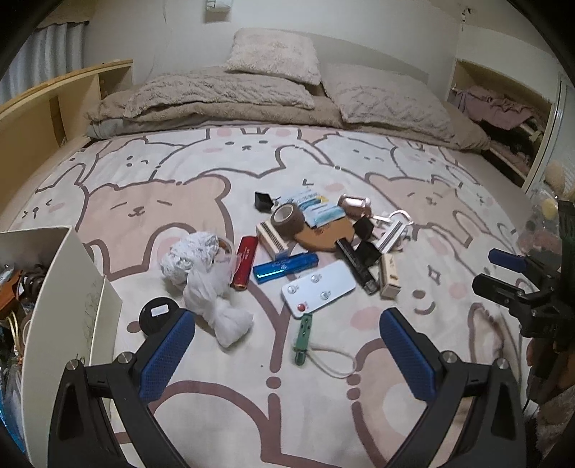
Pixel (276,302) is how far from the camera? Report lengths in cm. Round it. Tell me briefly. Pixel (276,302) lies at roughly 24cm from the camera.
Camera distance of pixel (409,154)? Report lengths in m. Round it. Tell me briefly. Pixel (409,154) has a depth from the camera of 0.62m.
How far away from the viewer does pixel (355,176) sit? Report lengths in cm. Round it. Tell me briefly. Pixel (355,176) is at a depth of 44cm.
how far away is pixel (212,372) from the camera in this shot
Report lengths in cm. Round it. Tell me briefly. Pixel (212,372) is at a depth of 17cm.
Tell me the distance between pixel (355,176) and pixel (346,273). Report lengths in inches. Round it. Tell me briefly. Going straight from pixel (355,176) to pixel (346,273) covers 11in.
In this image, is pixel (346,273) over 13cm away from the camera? yes
